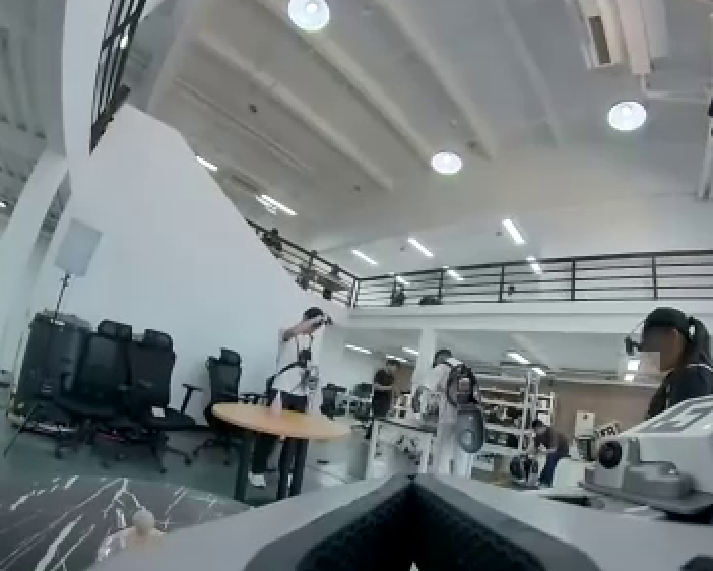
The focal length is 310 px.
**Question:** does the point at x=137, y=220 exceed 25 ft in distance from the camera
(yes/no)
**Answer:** no

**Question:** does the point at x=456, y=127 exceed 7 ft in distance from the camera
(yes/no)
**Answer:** yes

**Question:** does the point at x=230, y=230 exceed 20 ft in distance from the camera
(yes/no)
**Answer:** no

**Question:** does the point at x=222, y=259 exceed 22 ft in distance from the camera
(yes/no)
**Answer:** no

